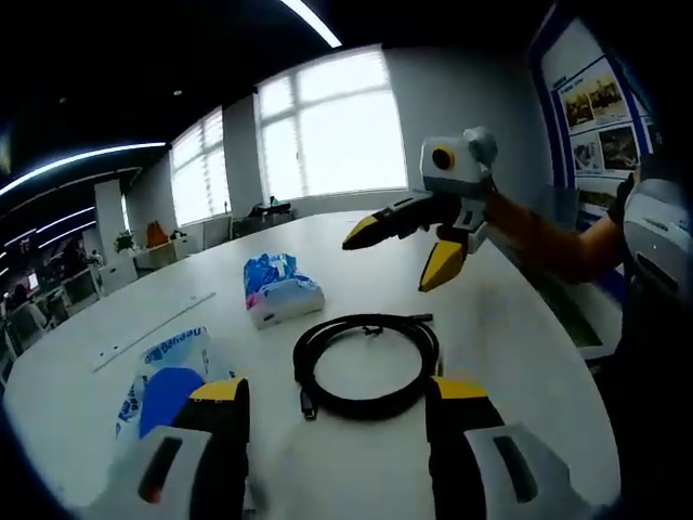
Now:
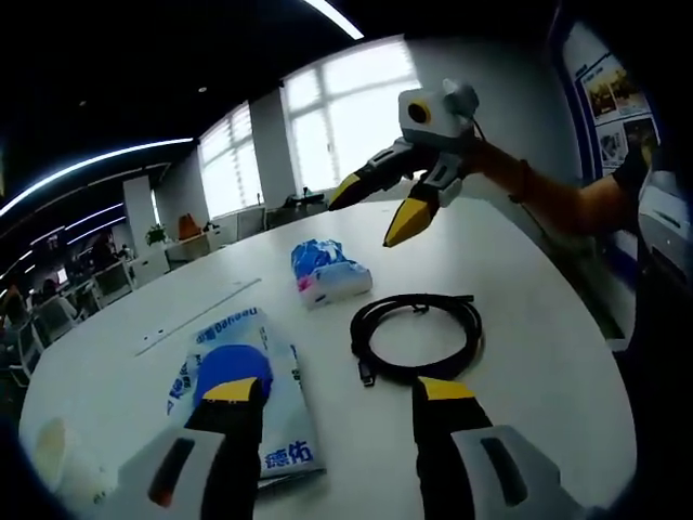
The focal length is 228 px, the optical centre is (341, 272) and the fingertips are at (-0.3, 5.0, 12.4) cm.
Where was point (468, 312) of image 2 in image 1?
[425, 335]
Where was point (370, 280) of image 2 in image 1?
[322, 297]
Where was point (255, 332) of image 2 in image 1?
[197, 354]
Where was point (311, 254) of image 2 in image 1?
[261, 269]
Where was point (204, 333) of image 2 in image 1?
[151, 352]
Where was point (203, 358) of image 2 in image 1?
[149, 379]
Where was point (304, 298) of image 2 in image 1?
[253, 317]
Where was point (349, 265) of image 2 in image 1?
[297, 283]
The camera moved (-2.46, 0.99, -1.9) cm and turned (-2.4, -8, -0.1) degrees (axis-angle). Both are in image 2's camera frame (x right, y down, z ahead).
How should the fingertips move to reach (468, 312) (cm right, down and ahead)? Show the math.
Same point in image 1: (425, 335)
Lens distortion: noticeable, but triangulation still works here
Corrected for the turn = (425, 335) rotated by (2.4, 8, 0.1) degrees = (462, 329)
Disparity in y = 329 − 312 = 17 px
Pixels from centre = 329 − 272 = 57 px
Depth = (focal length × move down − pixels from centre × move ahead) / disparity = (228 × 0.99 − 57 × (-1.9)) / 17 = (225.72 − (-108.3)) / 17 = 334.02 / 17 = 19.6 cm
Right of the camera ≈ 12.4 cm
Down from the camera ≈ 3.9 cm
From the fingertips = (right, down, depth) − fingertips = (12.4, 3.9, 19.6) − (-0.3, 5.0, 12.4) = (12.7, -1.1, 7.2) cm
Would closing now pinch that exact spot? no
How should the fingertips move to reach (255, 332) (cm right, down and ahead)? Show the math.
Same point in image 1: (197, 354)
Lens distortion: too large to triangulate
Depth by eye ≈ 22.9 cm
Right of the camera ≈ -9.4 cm
Down from the camera ≈ 6.4 cm
From the fingertips = (right, down, depth) − fingertips = (-9.4, 6.4, 22.9) − (-0.3, 5.0, 12.4) = (-9.1, 1.4, 10.5) cm
Would closing now pinch that exact spot? no
